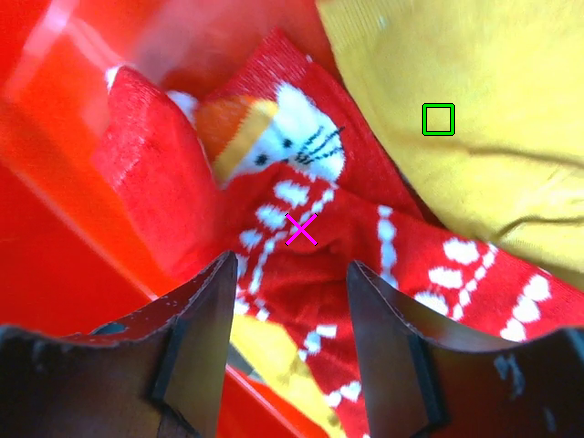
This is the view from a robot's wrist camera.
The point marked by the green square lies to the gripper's right.
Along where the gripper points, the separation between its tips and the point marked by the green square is 4 cm.
